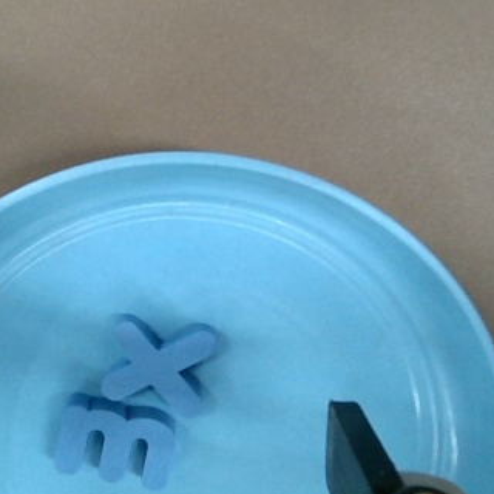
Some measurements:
From the jaws, how far left or right is the blue plate seen at (340, 289)? Answer in centimetres.
Answer: right: 5.7
vertical offset of the blue plate seen at (340, 289) from the tool axis in the end effector's frame? Answer in centimetres.
Answer: up: 3.4
What's the remaining forward stroke to the blue plate seen at (340, 289)? Answer in centimetres. Number only.
Answer: 2.3
